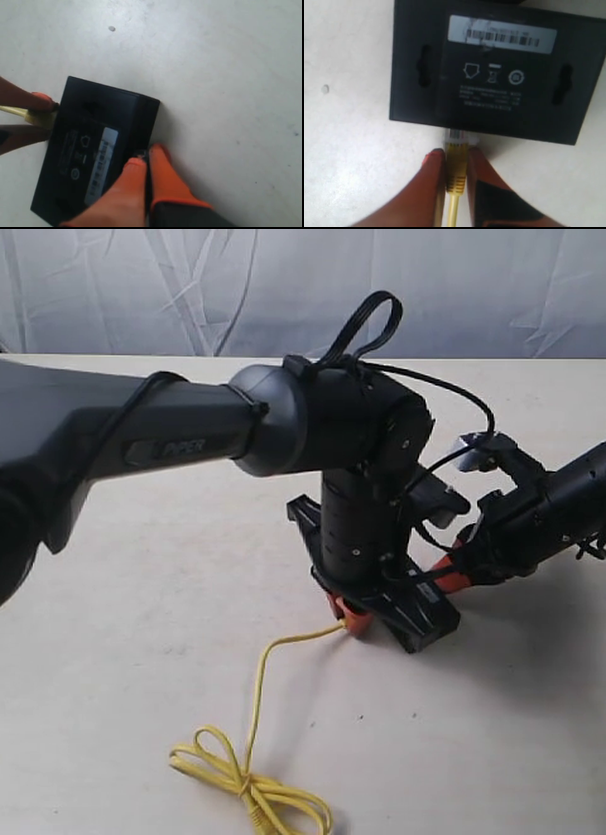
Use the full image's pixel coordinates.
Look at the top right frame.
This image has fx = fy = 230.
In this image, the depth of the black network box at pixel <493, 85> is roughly 9.3 cm.
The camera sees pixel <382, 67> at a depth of 11.6 cm.
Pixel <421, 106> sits 9.7 cm from the camera.
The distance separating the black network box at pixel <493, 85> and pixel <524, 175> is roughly 6.8 cm.
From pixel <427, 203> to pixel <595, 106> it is 9.8 cm.
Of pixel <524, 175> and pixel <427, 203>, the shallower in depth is pixel <427, 203>.
